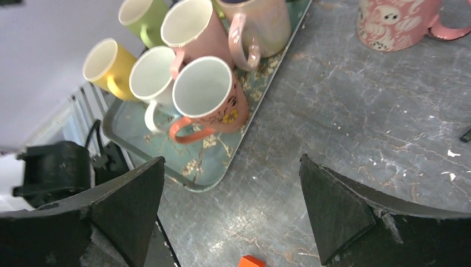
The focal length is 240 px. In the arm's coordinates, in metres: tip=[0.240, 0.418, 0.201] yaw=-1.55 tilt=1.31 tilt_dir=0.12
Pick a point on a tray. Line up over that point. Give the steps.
Tray: pixel (198, 161)
Where the gripper would land: (287, 200)
Gap right in the picture: about -0.134 m
Gap up in the picture: about 0.067 m
Picture right, in the arm's axes = (cos(yaw), sin(yaw)) = (cos(-1.55), sin(-1.55)) = (0.021, -1.000)
Picture up, in the arm's axes = (-sin(yaw), cos(yaw)) = (1.000, 0.021)
Move = gap right * picture right + gap up * picture up = -0.134 * (0.021, -1.000) + 0.067 * (1.000, 0.021) = (0.064, 0.135) m
Target = tip + move = (0.240, 0.418) + (0.064, 0.135) = (0.304, 0.553) m
Length of the move = sqrt(0.064^2 + 0.135^2) = 0.149 m
Lined up before moving (within 0.02 m)? 0.149 >= 0.02, so no
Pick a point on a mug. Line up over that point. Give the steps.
Mug: pixel (210, 101)
Where the gripper would land: (287, 200)
Gap right in the picture: about -0.082 m
Gap up in the picture: about 0.128 m
Picture right, in the arm's axes = (cos(yaw), sin(yaw)) = (cos(-1.55), sin(-1.55)) = (0.021, -1.000)
Picture up, in the arm's axes = (-sin(yaw), cos(yaw)) = (1.000, 0.021)
Move = gap right * picture right + gap up * picture up = -0.082 * (0.021, -1.000) + 0.128 * (1.000, 0.021) = (0.126, 0.085) m
Target = tip + move = (0.240, 0.418) + (0.126, 0.085) = (0.366, 0.503) m
Length of the move = sqrt(0.126^2 + 0.085^2) = 0.152 m
Lined up before moving (within 0.02 m)? 0.152 >= 0.02, so no
